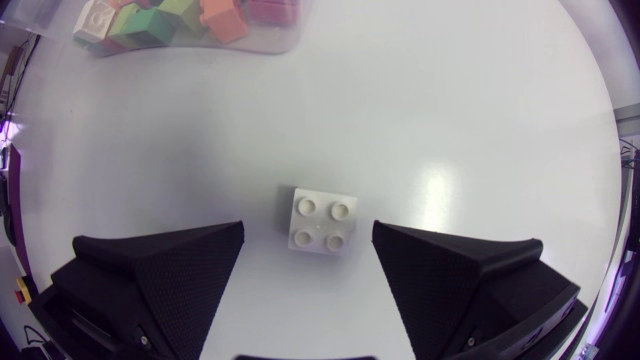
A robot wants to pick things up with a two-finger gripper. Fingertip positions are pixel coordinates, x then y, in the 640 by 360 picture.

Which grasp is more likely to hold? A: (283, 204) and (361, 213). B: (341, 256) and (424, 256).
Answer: A

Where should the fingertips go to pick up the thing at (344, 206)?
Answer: [[274, 215], [368, 221]]

